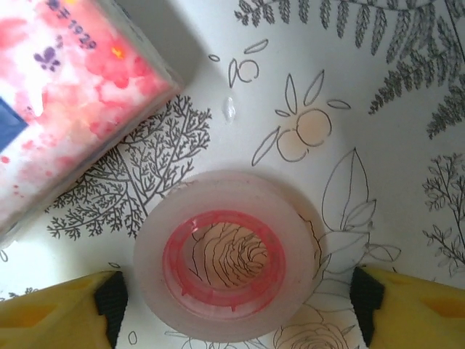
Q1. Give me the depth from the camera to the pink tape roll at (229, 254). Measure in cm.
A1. The distance from the camera to the pink tape roll at (229, 254) comes out to 9.1 centimeters.

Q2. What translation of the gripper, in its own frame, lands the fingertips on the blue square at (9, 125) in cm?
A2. Using the gripper's own axes, the move from the fingertips to the blue square at (9, 125) is 4.5 centimeters left, 5.7 centimeters up and 1.6 centimeters back.

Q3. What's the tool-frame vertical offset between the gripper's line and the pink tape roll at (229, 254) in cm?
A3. In the gripper's frame, the pink tape roll at (229, 254) sits relative to its pointing line, up or down, at 1.0 centimeters up.

